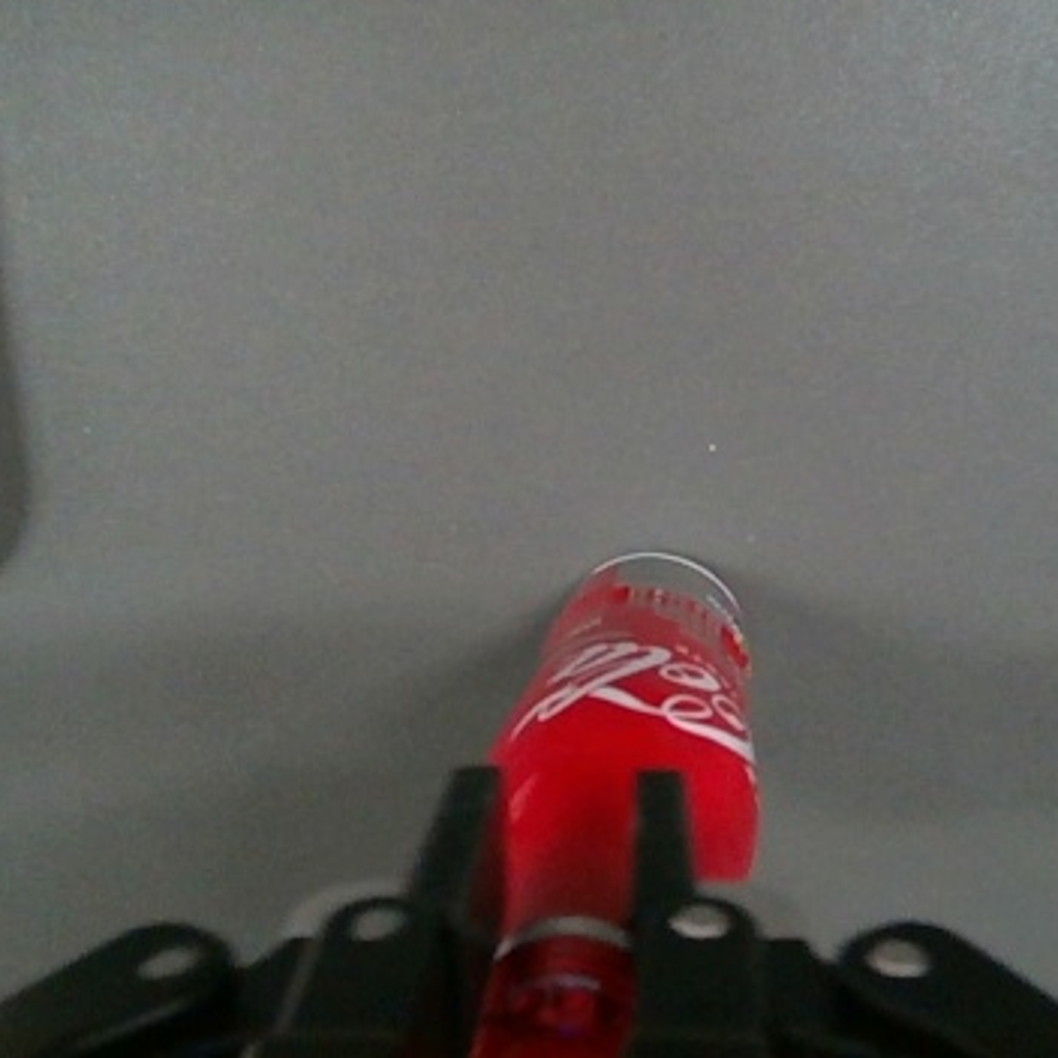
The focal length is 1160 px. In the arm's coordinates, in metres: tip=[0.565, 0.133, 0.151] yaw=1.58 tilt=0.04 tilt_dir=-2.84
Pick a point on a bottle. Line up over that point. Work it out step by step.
Bottle: pixel (638, 689)
Spot straight below the gripper: (548, 835)
Gap right in the image ≈ 0.012 m
Gap up in the image ≈ 0.007 m
Image right, in the arm's axes = (cos(yaw), sin(yaw)) = (cos(1.58), sin(1.58)) = (-0.009, 1.000)
Image up, in the arm's axes = (-sin(yaw), cos(yaw)) = (-1.000, -0.009)
Move = gap right × image right + gap up × image up = 0.012 × (-0.009, 1.000) + 0.007 × (-1.000, -0.009) = (-0.007, 0.012) m
New position = tip + move = (0.565, 0.133) + (-0.007, 0.012) = (0.558, 0.145) m
Distance to move = √((-0.007)² + 0.012²) = 0.014 m
Lined up already (within 0.02 m)? 0.014 < 0.02, so yes
